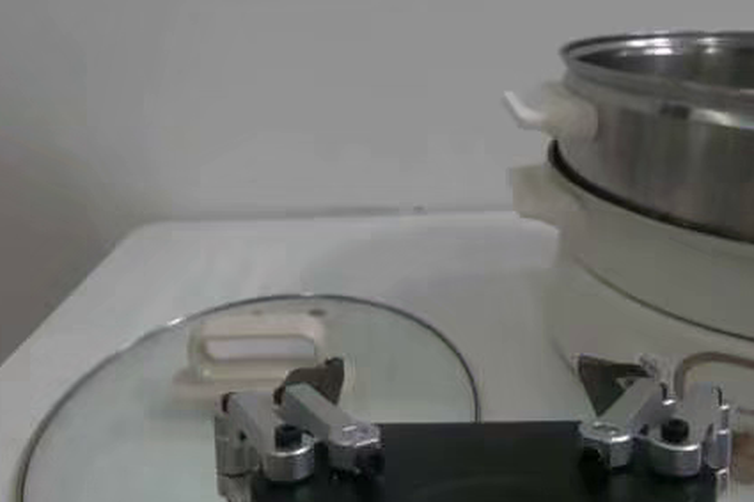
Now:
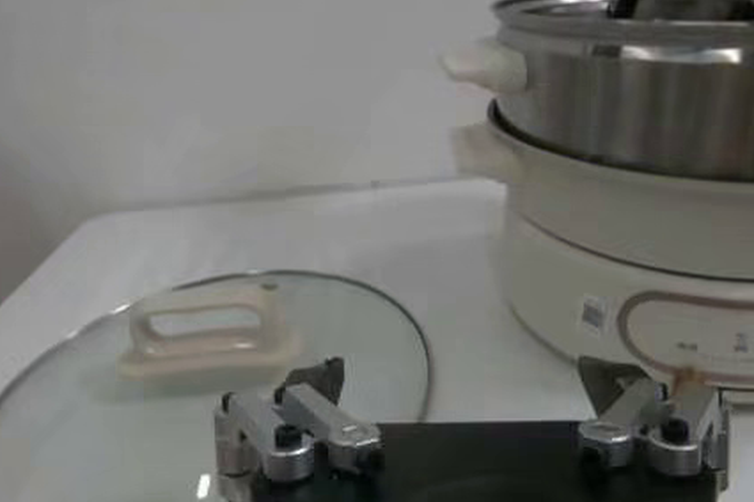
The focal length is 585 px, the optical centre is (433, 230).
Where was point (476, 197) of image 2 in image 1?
[527, 232]
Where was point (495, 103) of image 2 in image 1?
[556, 145]
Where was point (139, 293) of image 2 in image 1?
[190, 308]
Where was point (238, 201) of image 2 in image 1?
[287, 219]
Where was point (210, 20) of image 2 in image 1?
[273, 43]
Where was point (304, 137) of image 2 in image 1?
[355, 161]
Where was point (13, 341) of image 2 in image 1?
[70, 348]
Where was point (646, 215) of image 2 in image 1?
[710, 277]
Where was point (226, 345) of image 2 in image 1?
[278, 372]
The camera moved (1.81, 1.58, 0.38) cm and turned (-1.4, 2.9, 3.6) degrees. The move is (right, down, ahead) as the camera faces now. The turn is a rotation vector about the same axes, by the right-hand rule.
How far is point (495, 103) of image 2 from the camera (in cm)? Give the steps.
Match in image 1: (556, 145)
Lens distortion: small
Without the rotation = (556, 145) rotated by (1.4, -2.9, -3.6) degrees = (520, 125)
Shift in x = 520 - 495 = 25 px
Pixels from centre = 520 - 433 = 87 px
Depth = (focal length * move right - pixels from centre * move ahead) / shift = (585 * 1.81 - 87 * 0.38) / 25 = (1058.85 - 33.06) / 25 = 1025.79 / 25 = 41.0 cm
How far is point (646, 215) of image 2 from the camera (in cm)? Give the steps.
Match in image 1: (710, 277)
Lens distortion: small
Without the rotation = (710, 277) rotated by (1.4, -2.9, -3.6) degrees = (676, 246)
Shift in y = 246 - 215 = 31 px
Pixels from centre = 246 - 230 = 16 px
Depth = (focal length * move down - pixels from centre * move ahead) / shift = (585 * 1.58 - 16 * 0.38) / 31 = (924.3 - 6.08) / 31 = 918.22 / 31 = 29.6 cm
